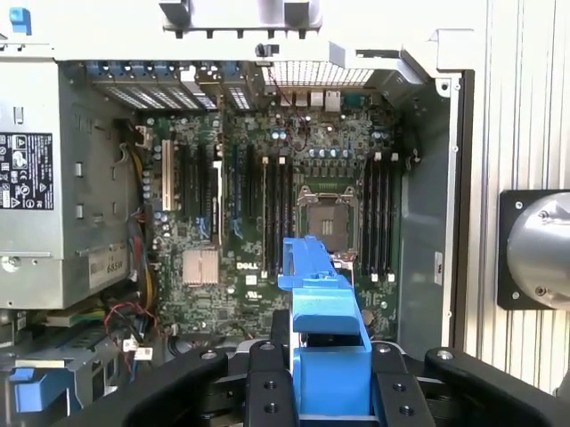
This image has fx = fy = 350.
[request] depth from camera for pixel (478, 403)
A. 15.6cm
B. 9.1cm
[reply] B.
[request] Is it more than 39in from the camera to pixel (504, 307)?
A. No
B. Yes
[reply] A.
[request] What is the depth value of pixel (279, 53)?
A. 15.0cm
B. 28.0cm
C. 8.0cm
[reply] B.
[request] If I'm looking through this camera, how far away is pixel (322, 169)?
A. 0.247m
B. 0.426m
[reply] B.
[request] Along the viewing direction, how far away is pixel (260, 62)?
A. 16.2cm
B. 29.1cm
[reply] B.
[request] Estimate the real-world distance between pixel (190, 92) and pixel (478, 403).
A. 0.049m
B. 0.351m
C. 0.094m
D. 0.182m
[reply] B.
